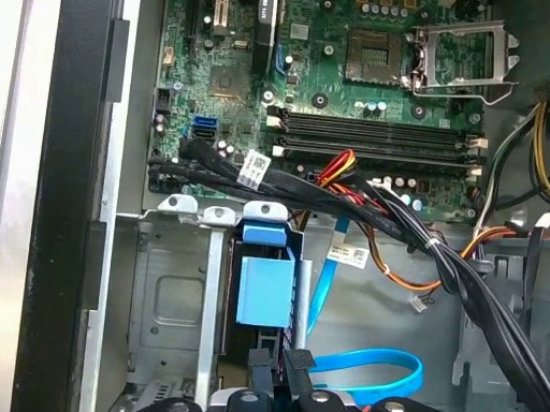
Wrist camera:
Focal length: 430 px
[INFO] point [376, 258] z-depth: 302 millimeters
[INFO] which nearer point [9, 192] or point [59, 199]: point [59, 199]
[INFO] direct distance point [266, 173]–point [194, 55]: 127 millimeters
[INFO] point [140, 322] distance from lens: 309 millimeters
[INFO] farther of point [393, 296] and point [266, 173]: point [393, 296]
